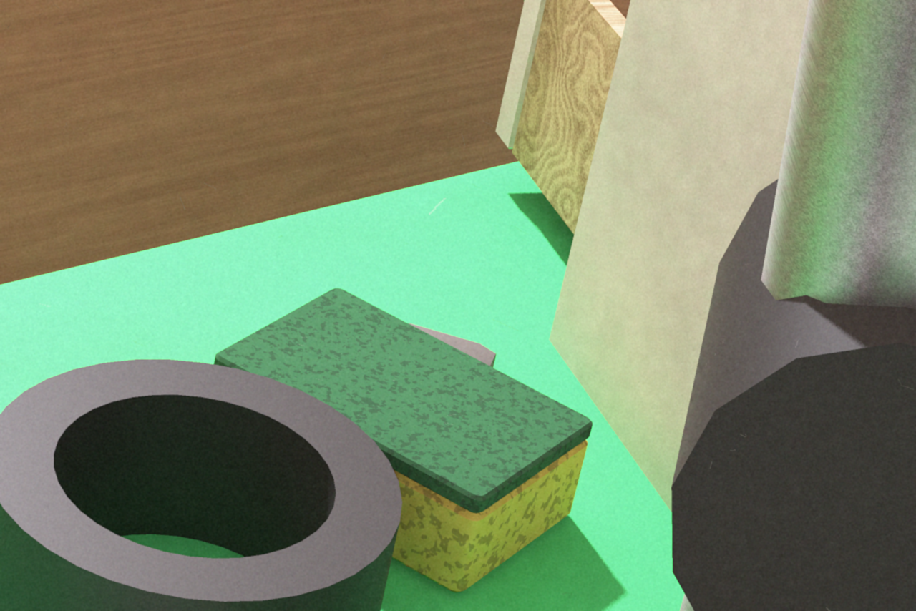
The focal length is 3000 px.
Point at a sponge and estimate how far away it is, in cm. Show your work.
Position in the image: (432, 430)
Opposite edges: (223, 349), (556, 523)
Apparent size = √((556 - 223)² + (523 - 349)²) = 376 px
Actual size ≈ 11.1 cm
Depth = focal length · actual size / apparent size = 3000 · 11.1 / 376 = 88.6 cm
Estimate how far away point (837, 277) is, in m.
0.642
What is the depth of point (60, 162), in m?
1.195
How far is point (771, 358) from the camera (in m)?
0.638
